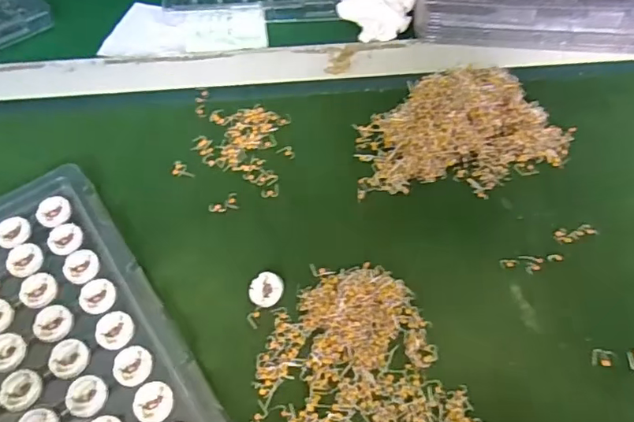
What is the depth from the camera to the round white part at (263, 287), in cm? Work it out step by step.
Edge pixels: (266, 271), (266, 308)
Real span across the line of sight ~ 2.6 cm
Span in the image = 308 - 271 = 37 px
Focal length ~ 530 px
Distance = focal length * real span / span in the image = 530 * 2.6 / 37 = 37.2 cm
